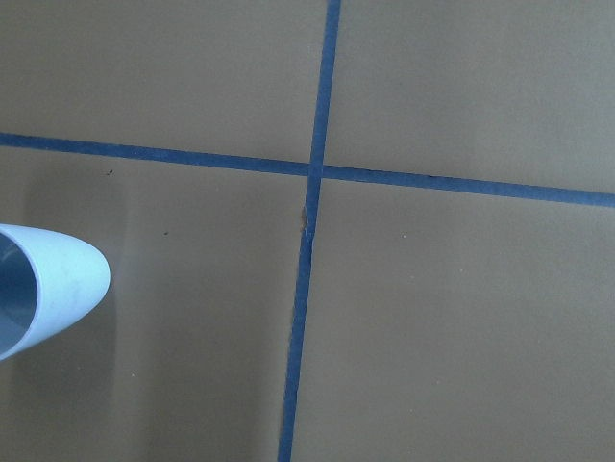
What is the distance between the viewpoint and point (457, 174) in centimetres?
33.9

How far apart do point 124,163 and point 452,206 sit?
0.255m

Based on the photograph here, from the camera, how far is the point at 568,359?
13.20 inches

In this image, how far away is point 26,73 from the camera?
34.9 centimetres

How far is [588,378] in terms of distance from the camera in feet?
1.098

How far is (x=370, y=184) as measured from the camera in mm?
341

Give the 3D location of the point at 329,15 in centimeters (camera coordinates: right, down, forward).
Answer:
(1.6, -16.5, 34.3)

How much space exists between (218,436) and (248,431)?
23 millimetres

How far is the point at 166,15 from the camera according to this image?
34.6 cm

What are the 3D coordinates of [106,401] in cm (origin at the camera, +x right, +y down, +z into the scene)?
(-15.7, 13.4, 34.4)

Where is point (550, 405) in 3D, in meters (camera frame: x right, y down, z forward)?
(0.183, 0.133, 0.335)

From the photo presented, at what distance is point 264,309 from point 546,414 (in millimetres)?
227

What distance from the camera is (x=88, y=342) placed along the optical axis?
1.133ft

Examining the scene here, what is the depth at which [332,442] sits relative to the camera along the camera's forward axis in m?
0.339

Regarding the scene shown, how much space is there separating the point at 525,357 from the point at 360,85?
0.794 feet

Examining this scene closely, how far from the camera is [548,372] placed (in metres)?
0.336

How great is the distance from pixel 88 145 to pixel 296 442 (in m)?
0.280

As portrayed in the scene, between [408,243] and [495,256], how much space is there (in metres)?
0.066
